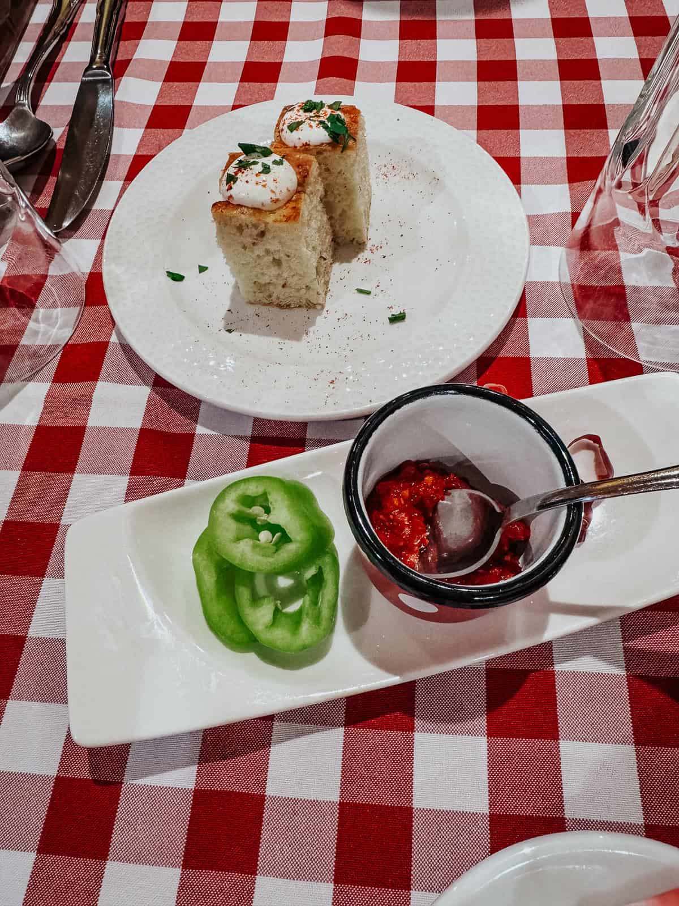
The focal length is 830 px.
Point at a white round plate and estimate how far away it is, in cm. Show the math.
Position in the image: (353, 338)
Edge pixels: (111, 298), (527, 247)
Span in pixels = sqrt((527 - 111)^2 + (298 - 247)^2) = 419 px
Real span ≈ 20.1 cm
Distance = focal length * real span / span in pixels = 830 * 20.1 / 419 = 39.8 cm
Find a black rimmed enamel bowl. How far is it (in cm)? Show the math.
Position in the image: (486, 464)
Edge pixels: (435, 386), (493, 607)
Span in pixels = sqrt((493 - 435)^2 + (607 - 386)^2) = 228 px
Real span ≈ 7.6 cm
Distance = focal length * real span / span in pixels = 830 * 7.6 / 228 = 27.7 cm
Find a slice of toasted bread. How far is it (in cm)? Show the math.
Position in the image: (280, 243)
Edge pixels: (275, 304), (288, 149)
Span in pixels = sqrt((288 - 275)^2 + (304 - 149)^2) = 156 px
Real span ≈ 7.2 cm
Distance = focal length * real span / span in pixels = 830 * 7.2 / 156 = 38.3 cm
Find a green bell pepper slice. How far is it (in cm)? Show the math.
Position in the image: (268, 525)
Edge pixels: (209, 518), (334, 533)
Span in pixels = sqrt((334 - 209)^2 + (533 - 518)^2) = 126 px
Real span ≈ 4.4 cm
Distance = focal length * real span / span in pixels = 830 * 4.4 / 126 = 29.0 cm
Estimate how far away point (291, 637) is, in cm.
27.9
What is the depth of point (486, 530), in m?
0.28
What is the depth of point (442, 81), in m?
0.48
